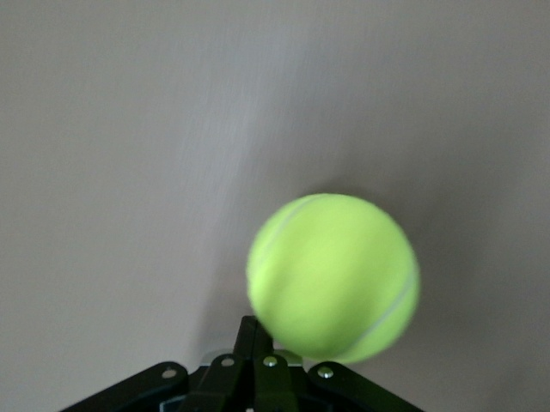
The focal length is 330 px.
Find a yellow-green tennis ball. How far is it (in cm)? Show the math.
Location: (333, 268)
Opposite edges: (248, 268), (419, 287)
Size in the image = √((419 - 248)² + (287 - 268)²) = 172 px
Physical size ≈ 6.5 cm
Distance = focal length × physical size / size in the image = 330 × 6.5 / 172 = 12.5 cm
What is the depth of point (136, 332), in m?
0.144
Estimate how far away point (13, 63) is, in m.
0.137
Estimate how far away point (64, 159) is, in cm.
13.9
